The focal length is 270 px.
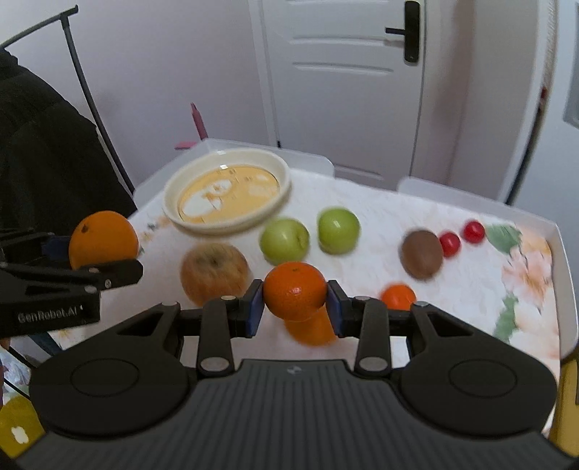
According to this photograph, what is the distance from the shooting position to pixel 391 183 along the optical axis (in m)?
1.370

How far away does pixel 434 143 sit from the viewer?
43.35 inches

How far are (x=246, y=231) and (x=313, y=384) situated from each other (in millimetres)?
317

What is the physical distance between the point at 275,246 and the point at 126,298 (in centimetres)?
20.8

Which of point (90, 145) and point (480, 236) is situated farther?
point (90, 145)

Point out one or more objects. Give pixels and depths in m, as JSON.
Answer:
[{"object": "kiwi", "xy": [422, 255], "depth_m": 0.268}, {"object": "cream plate", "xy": [228, 224], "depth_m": 0.327}, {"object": "floral cloth", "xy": [470, 260], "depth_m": 0.287}, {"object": "brownish apple", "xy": [214, 273], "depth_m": 0.241}]

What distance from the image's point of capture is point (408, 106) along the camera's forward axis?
105.0 centimetres

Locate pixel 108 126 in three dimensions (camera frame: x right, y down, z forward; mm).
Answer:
(-596, -313, 680)

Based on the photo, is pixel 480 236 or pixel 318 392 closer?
pixel 318 392

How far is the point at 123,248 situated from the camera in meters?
0.165

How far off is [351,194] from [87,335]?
16.67 inches

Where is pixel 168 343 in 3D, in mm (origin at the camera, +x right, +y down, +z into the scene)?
(-37, 36, 68)

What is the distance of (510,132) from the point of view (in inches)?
12.75

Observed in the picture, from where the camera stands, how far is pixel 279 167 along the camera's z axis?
16.81 inches

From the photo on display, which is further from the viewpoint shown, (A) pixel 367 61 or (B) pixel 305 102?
(B) pixel 305 102

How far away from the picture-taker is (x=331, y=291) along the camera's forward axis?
12.1 cm

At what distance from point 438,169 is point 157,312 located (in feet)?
4.485

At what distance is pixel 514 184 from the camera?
0.336 meters
